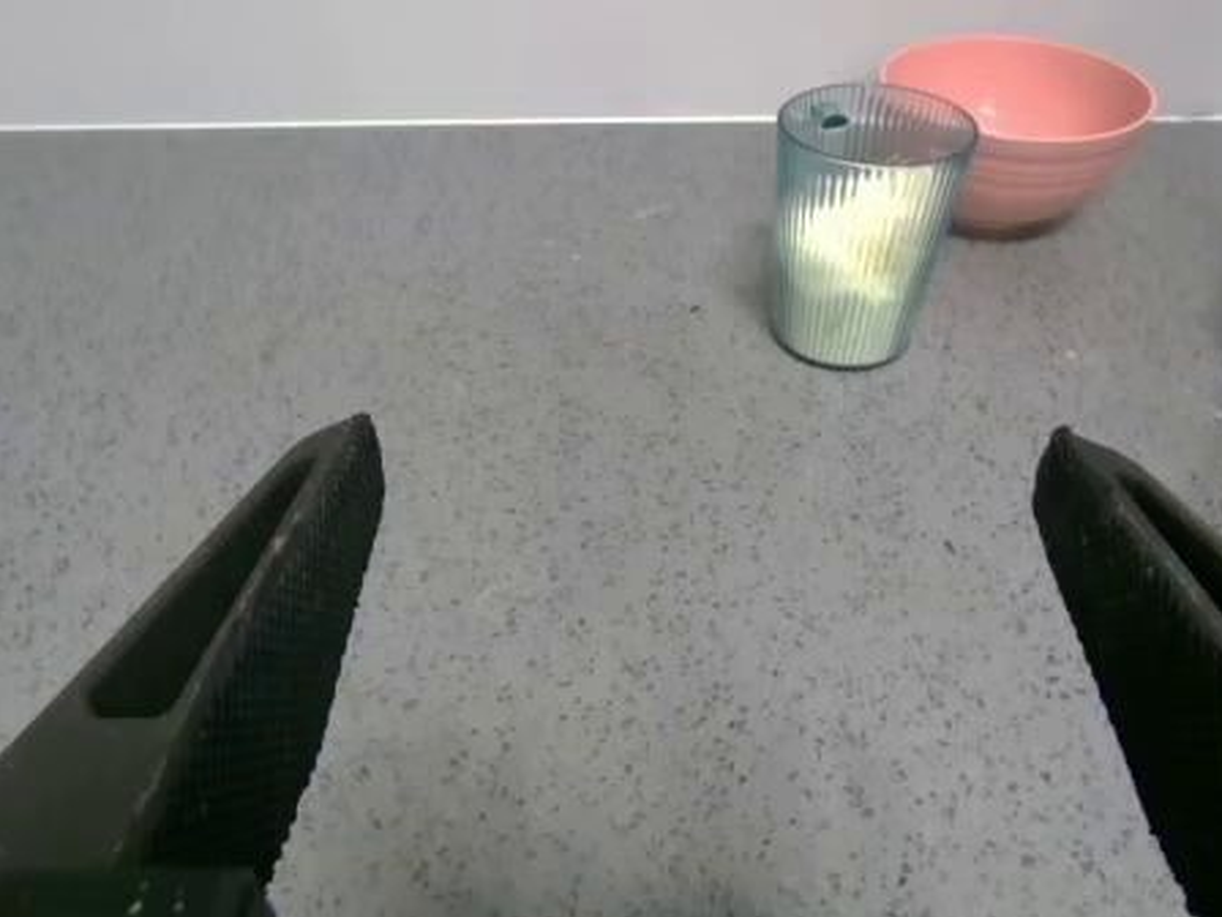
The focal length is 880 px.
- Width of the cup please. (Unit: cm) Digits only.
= 7.3
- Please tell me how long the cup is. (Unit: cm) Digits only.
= 13.1
